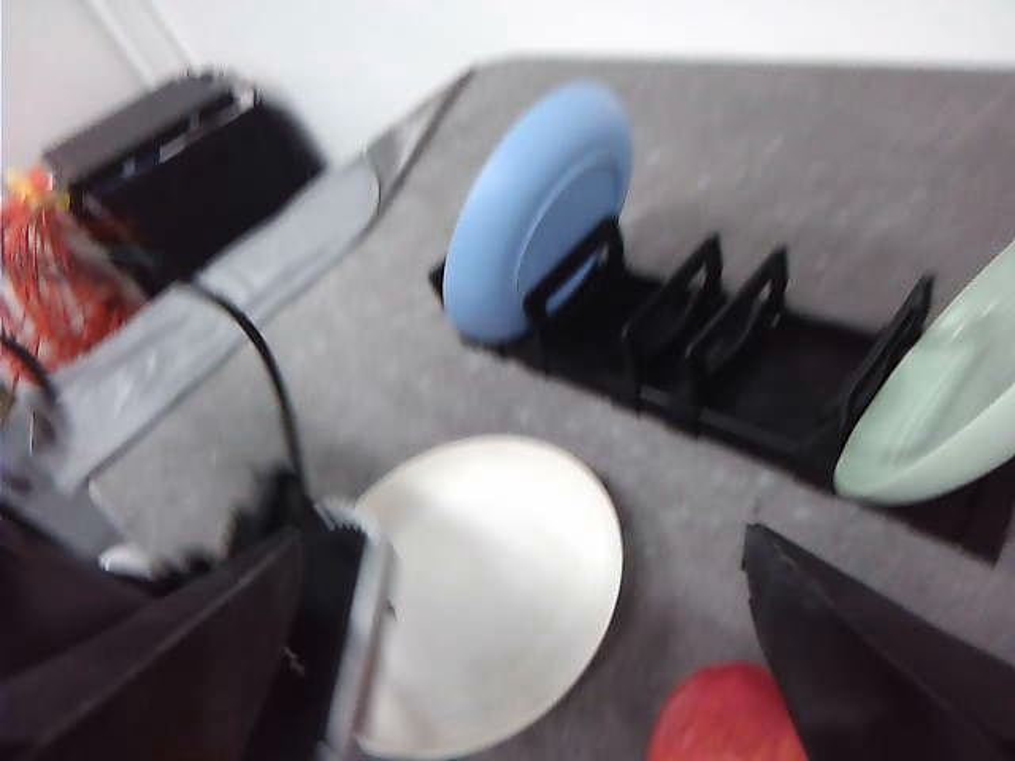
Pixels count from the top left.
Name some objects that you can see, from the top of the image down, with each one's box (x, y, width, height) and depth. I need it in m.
1. blue plate: [442, 81, 189, 263]; 0.446 m
2. black dish rack: [474, 219, 541, 341]; 0.459 m
3. white plate: [834, 243, 181, 261]; 0.380 m
4. white plate: [358, 436, 264, 323]; 0.449 m
5. red apple: [647, 663, 159, 98]; 0.276 m

